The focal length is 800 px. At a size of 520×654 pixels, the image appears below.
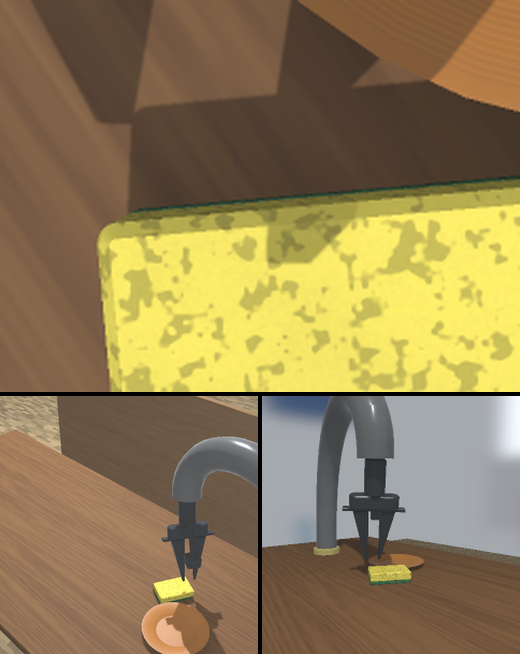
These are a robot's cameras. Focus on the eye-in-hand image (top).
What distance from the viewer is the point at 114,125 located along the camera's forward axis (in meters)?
0.13

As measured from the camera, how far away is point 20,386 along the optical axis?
5.23 inches

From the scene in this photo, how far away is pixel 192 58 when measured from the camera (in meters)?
0.13

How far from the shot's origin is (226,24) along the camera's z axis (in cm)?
12.8
